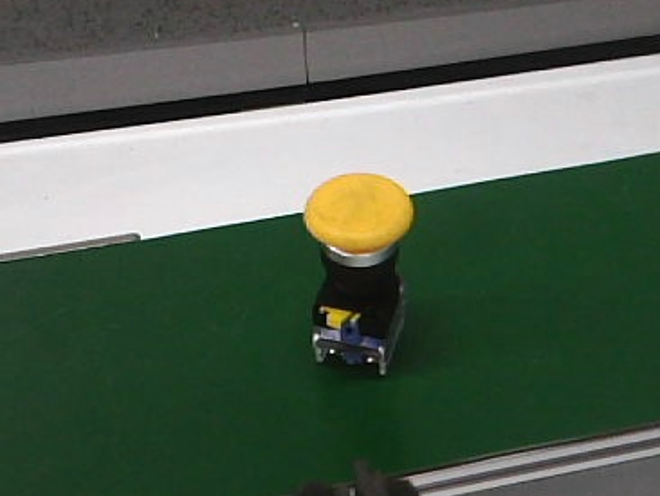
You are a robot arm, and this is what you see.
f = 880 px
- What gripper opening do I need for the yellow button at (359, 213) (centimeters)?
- 3.6 cm
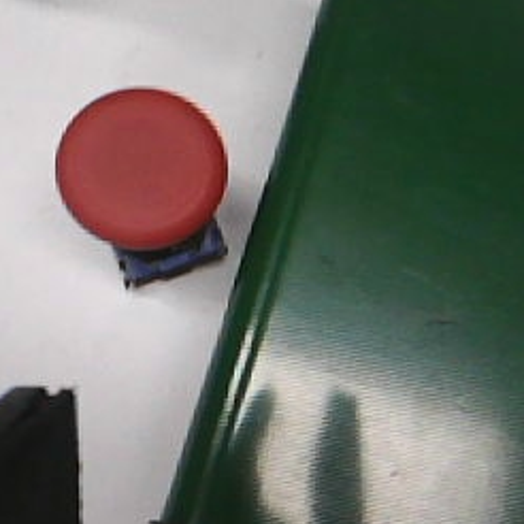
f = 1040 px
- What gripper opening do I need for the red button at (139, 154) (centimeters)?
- 3.8 cm
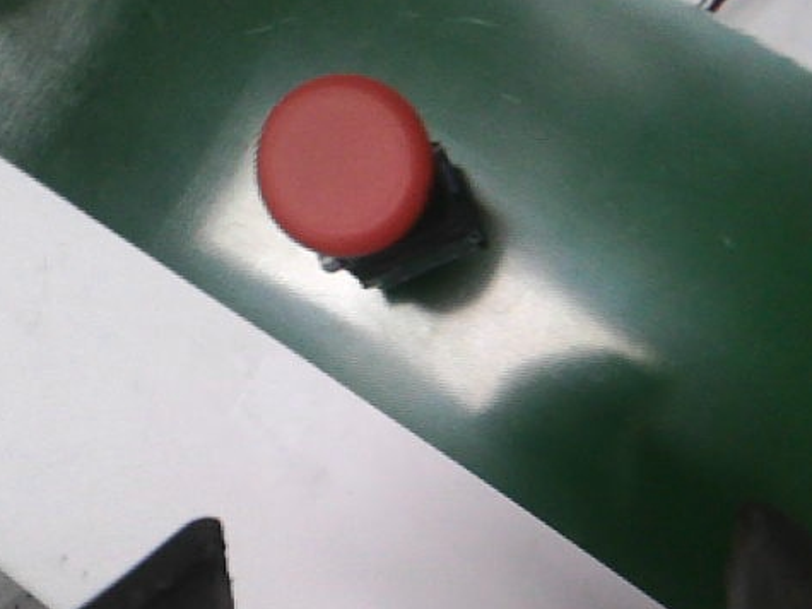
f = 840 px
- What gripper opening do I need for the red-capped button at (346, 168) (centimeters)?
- 3.0 cm
